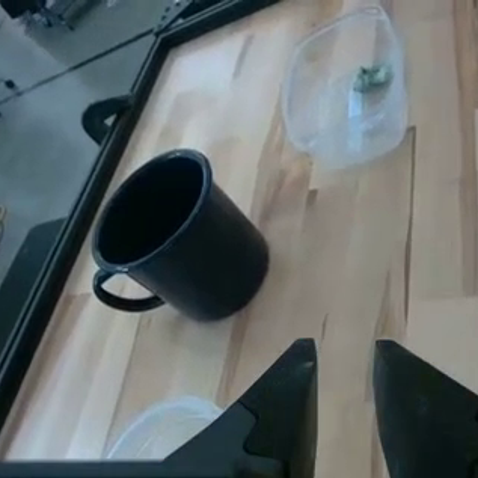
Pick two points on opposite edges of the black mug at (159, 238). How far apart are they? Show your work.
Real size ≈ 12.2 cm
Endpoints: (120, 184), (217, 319)
Size in the image = sqrt((217 - 120)^2 + (319 - 184)^2) = 166 px
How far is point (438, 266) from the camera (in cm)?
30.7
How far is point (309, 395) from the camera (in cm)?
8.0
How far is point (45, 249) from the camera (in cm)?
216.9
